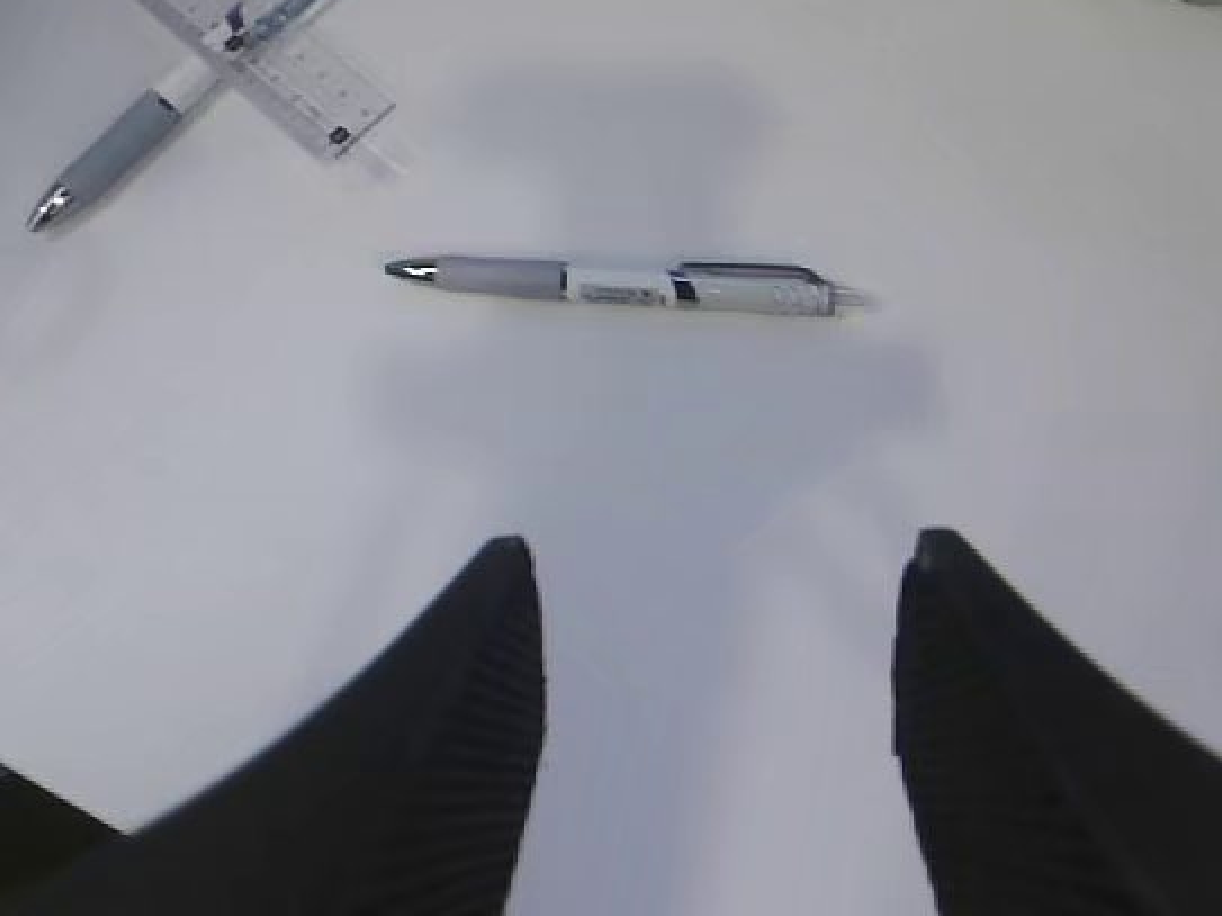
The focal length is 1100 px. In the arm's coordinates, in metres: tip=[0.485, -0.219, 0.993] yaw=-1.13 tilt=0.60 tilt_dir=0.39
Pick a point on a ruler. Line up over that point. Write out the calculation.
Ruler: at (302, 84)
Spot straight below the gripper: (676, 541)
Gap right in the picture ≈ -0.118 m
Gap up in the picture ≈ 0.145 m
Picture right, in the arm's axes = (cos(yaw), sin(yaw)) = (cos(-1.13), sin(-1.13)) = (0.427, -0.904)
Picture up, in the arm's axes = (-sin(yaw), cos(yaw)) = (0.904, 0.427)
Move = gap right · picture right + gap up · picture up = -0.118 · (0.427, -0.904) + 0.145 · (0.904, 0.427) = (0.081, 0.169) m
Goal = tip + move = (0.485, -0.219) + (0.081, 0.169) = (0.566, -0.050) m
Distance to move = √(0.081² + 0.169²) = 0.187 m
Lined up already (within 0.02 m)? 0.187 ≥ 0.02, so no
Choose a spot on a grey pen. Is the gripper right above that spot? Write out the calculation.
Grey pen: at (723, 286)
Spot straight below the gripper: (676, 541)
Gap right in the picture ≈ 0.014 m
Gap up in the picture ≈ 0.077 m
Picture right, in the arm's axes = (cos(yaw), sin(yaw)) = (cos(-1.13), sin(-1.13)) = (0.427, -0.904)
Picture up, in the arm's axes = (-sin(yaw), cos(yaw)) = (0.904, 0.427)
Move = gap right · picture right + gap up · picture up = 0.014 · (0.427, -0.904) + 0.077 · (0.904, 0.427) = (0.076, 0.020) m
Goal = tip + move = (0.485, -0.219) + (0.076, 0.020) = (0.561, -0.199) m
Distance to move = √(0.076² + 0.020²) = 0.079 m
Lined up (within 0.02 m)? 0.079 ≥ 0.02, so no
